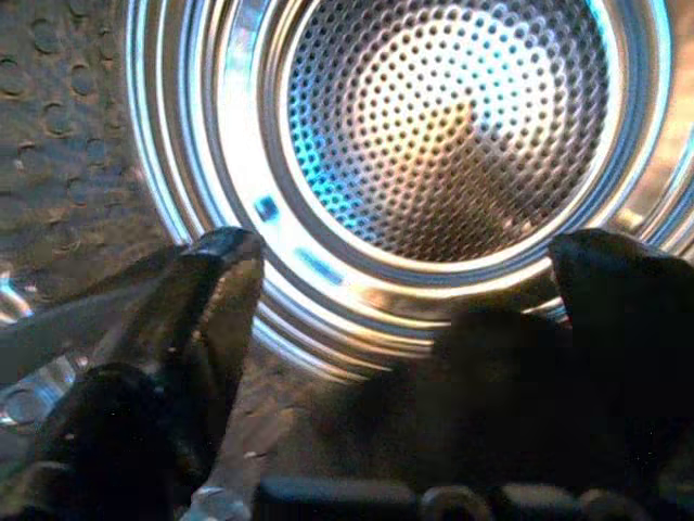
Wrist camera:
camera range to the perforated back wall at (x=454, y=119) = 439 mm
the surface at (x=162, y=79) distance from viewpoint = 409 mm
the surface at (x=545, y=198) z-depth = 442 mm
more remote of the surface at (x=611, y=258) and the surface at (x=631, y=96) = the surface at (x=631, y=96)
